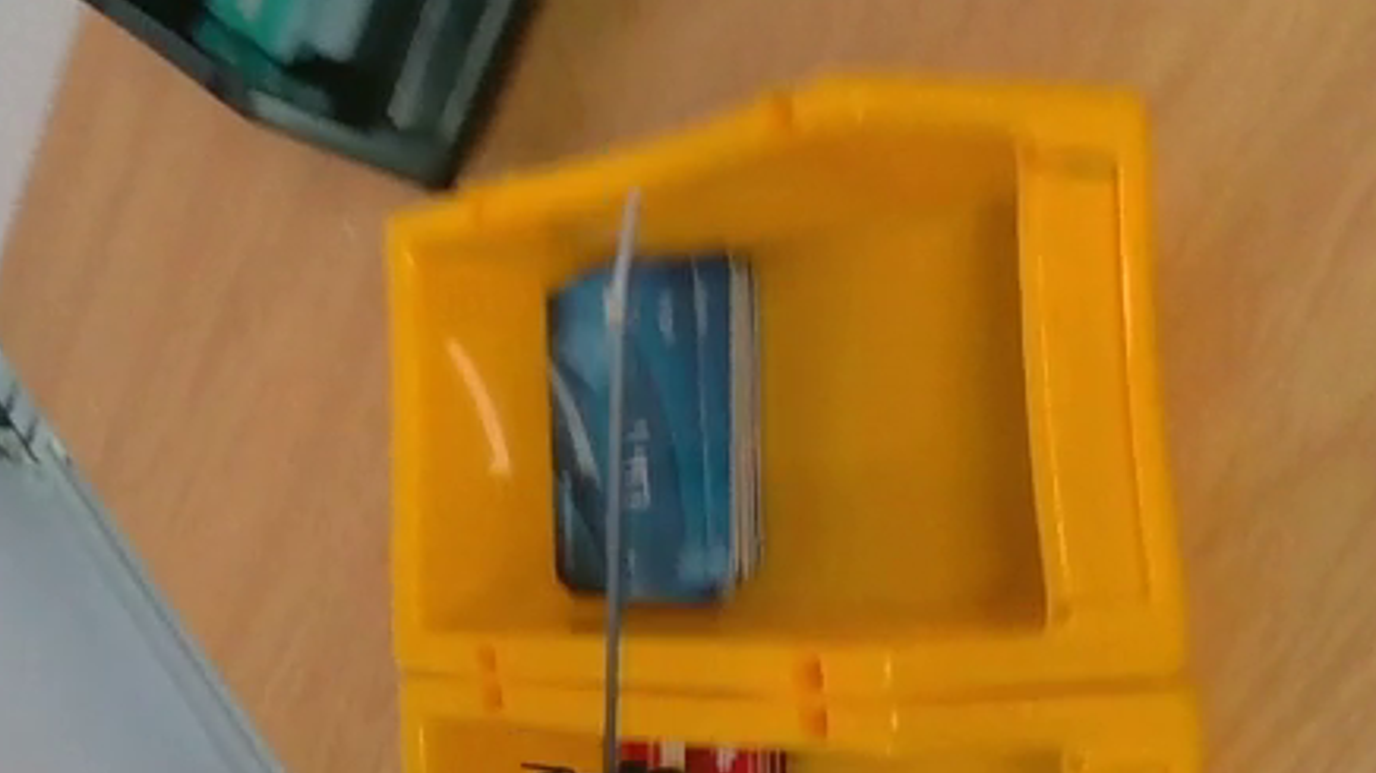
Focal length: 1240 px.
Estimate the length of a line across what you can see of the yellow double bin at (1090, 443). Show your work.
Actual size ~ 18.0 cm
Edges: (394, 662), (1185, 611)
Size in the image = sqrt((1185 - 394)**2 + (662 - 611)**2) = 793 px
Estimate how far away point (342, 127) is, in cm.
36.9
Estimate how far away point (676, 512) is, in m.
0.319
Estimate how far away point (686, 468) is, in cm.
31.9
